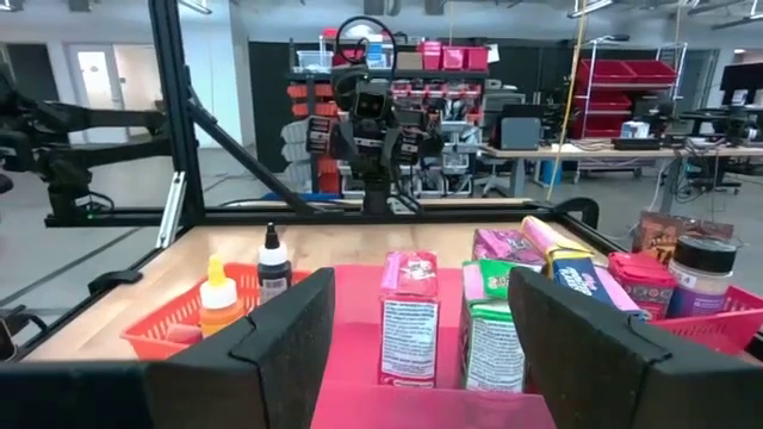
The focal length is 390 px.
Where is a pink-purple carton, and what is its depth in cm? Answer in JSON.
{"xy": [498, 244], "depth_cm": 33.2}
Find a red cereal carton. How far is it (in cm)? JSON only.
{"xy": [409, 280], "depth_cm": 26.6}
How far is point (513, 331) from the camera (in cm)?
22.6
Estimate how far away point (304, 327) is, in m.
0.08
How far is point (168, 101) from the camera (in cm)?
68.0
